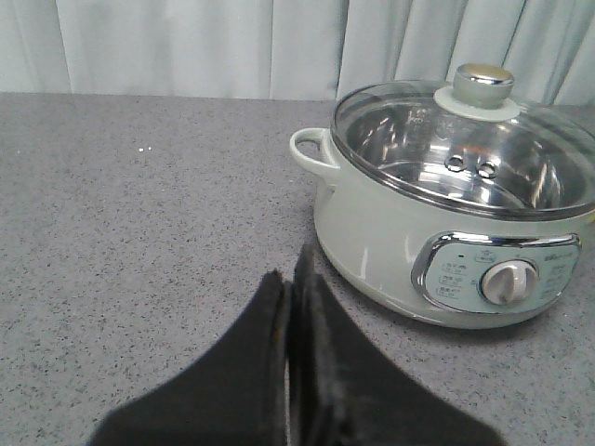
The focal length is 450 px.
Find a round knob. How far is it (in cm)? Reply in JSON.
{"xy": [511, 279], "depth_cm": 32.4}
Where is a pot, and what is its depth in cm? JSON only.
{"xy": [456, 203], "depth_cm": 31.2}
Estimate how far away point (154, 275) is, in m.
0.425
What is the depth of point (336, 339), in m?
0.087
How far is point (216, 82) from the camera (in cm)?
75.2
